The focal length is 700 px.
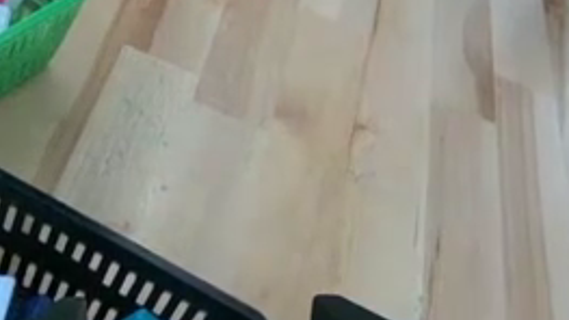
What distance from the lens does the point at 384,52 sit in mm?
459

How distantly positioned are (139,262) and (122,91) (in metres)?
0.139

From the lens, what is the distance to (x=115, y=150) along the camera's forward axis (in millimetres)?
325

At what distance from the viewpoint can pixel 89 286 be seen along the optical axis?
243mm

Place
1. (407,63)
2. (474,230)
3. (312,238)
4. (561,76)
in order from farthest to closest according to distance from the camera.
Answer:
1. (561,76)
2. (407,63)
3. (474,230)
4. (312,238)

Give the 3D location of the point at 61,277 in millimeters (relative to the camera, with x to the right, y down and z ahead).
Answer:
(-81, 43, 243)

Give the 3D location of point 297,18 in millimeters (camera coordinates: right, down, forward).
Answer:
(5, -86, 444)

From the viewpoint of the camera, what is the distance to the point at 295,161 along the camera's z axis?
370 millimetres

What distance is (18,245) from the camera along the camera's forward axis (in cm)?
24.0

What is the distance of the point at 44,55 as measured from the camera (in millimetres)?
317

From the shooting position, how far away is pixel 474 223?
0.397 m

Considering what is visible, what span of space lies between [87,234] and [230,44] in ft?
0.651

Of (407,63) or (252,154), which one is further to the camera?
(407,63)

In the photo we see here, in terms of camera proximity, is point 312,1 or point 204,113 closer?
point 204,113

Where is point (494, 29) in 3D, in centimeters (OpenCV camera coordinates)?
(13.9, -8.9, 52.5)

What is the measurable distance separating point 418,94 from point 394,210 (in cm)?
9.7

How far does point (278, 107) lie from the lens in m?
0.389

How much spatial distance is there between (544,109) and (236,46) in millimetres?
209

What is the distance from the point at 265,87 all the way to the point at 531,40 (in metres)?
0.232

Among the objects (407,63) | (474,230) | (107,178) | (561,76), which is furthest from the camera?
(561,76)

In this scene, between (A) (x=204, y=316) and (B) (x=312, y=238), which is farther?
(B) (x=312, y=238)

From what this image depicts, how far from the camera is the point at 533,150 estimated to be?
458 mm

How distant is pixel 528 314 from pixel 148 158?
203mm
